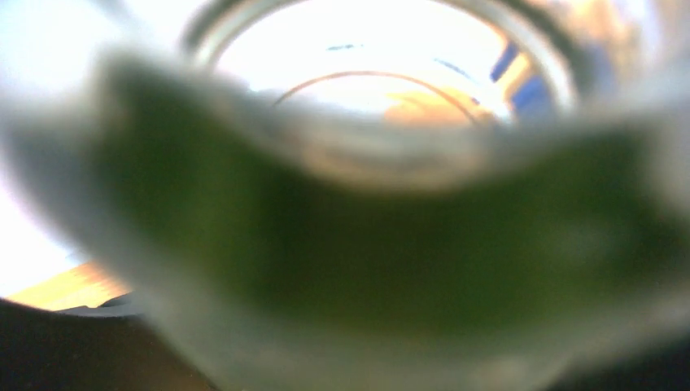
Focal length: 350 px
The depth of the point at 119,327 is 1.4 inches.
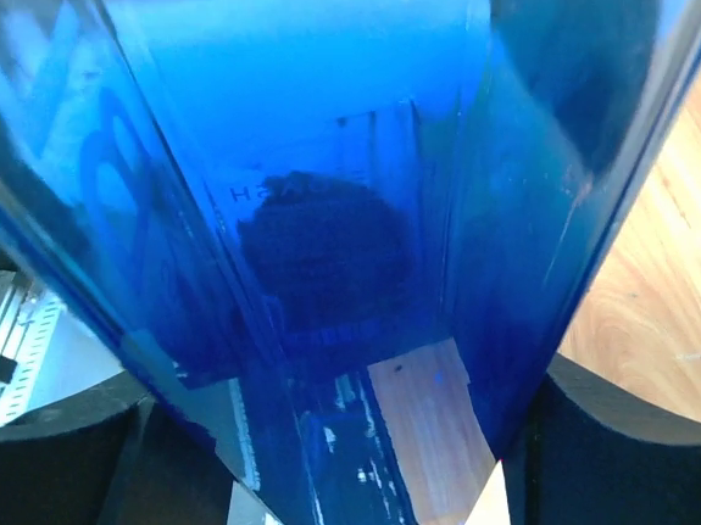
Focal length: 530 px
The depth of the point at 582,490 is 2.8 inches.
